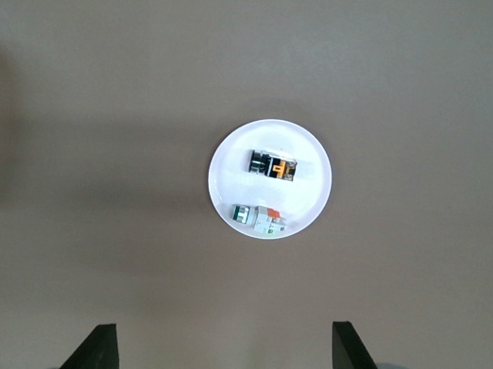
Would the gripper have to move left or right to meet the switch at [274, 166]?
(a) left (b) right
(b)
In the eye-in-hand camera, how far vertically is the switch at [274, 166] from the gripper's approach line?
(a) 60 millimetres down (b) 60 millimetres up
(b)
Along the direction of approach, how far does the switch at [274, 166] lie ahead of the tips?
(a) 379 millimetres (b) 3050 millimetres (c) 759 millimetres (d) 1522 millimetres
(a)
